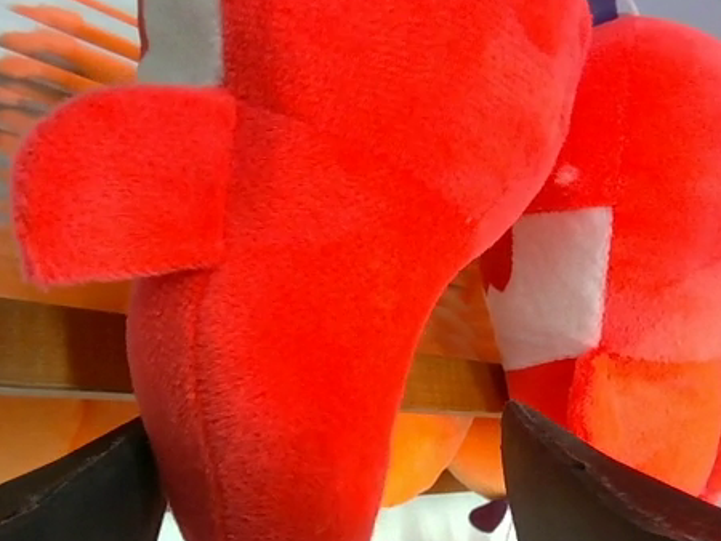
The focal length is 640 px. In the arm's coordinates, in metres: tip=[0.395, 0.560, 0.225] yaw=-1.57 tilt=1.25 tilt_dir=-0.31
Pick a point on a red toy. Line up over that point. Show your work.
Red toy: pixel (326, 240)
Going straight down, the gripper lands at: (336, 420)
Error right in the image ≈ -0.029 m
Error up in the image ≈ 0.027 m
Image right, in the arm's axes = (cos(yaw), sin(yaw)) = (cos(-1.57), sin(-1.57)) = (0.001, -1.000)
Image up, in the arm's axes = (-sin(yaw), cos(yaw)) = (1.000, 0.001)
Move = error right * image right + error up * image up = -0.029 * (0.001, -1.000) + 0.027 * (1.000, 0.001) = (0.027, 0.029) m
Goal = tip + move = (0.395, 0.560) + (0.027, 0.029) = (0.422, 0.589) m
Length of the move = sqrt(0.027^2 + 0.029^2) = 0.040 m
Lined up before the move (within 0.02 m)? 0.040 >= 0.02, so no
